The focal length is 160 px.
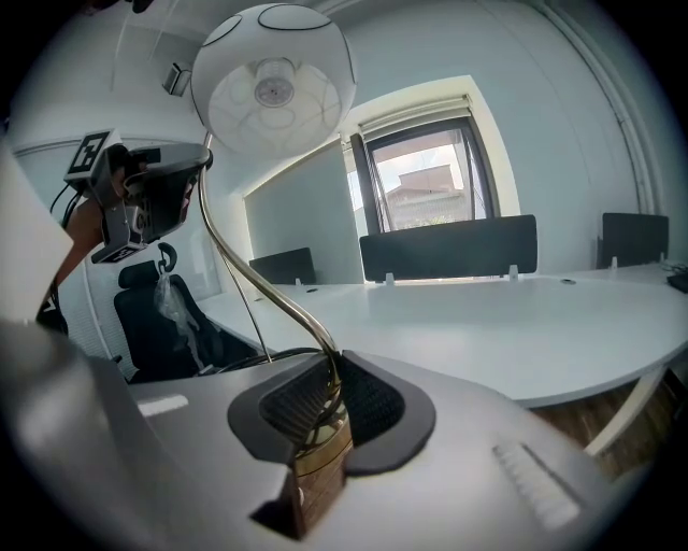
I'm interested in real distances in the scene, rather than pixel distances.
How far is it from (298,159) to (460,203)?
1201mm

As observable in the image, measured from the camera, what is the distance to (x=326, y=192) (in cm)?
104.1

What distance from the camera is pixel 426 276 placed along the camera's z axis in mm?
662

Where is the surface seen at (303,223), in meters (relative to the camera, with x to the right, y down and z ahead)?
(-0.305, -0.369, 1.191)

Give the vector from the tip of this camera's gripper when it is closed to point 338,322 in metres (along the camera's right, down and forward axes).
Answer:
(-0.011, 0.103, 0.383)

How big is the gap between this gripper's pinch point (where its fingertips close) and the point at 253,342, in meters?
0.456

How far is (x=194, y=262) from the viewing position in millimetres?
1182

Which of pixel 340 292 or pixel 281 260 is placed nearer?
pixel 340 292

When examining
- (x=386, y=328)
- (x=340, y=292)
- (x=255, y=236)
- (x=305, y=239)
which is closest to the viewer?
(x=386, y=328)

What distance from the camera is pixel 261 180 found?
51.55 inches

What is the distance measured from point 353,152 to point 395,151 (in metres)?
0.287

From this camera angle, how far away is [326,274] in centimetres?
117.9

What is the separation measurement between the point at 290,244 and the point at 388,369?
1.338 metres

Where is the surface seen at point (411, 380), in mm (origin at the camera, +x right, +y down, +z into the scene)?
(32, 51, 65)

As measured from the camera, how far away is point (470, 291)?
49.8cm

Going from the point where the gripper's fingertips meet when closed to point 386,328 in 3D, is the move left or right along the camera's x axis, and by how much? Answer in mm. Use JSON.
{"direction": "right", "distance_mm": 118}

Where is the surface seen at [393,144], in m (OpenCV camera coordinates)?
(0.342, -0.866, 0.919)

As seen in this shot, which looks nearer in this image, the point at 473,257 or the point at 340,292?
the point at 473,257

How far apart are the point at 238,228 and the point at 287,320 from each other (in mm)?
1461

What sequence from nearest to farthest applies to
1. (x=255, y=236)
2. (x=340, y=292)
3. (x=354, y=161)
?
(x=340, y=292), (x=354, y=161), (x=255, y=236)

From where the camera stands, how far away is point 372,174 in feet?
3.231

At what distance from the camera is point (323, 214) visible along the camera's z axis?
1.092 m

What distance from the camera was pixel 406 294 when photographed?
0.606m

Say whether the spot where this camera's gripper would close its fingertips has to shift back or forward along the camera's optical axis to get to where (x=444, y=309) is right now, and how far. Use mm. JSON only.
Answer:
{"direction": "forward", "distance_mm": 323}

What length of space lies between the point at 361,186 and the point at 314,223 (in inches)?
16.42

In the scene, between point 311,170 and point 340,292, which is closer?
point 340,292

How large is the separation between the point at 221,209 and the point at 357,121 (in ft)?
4.839
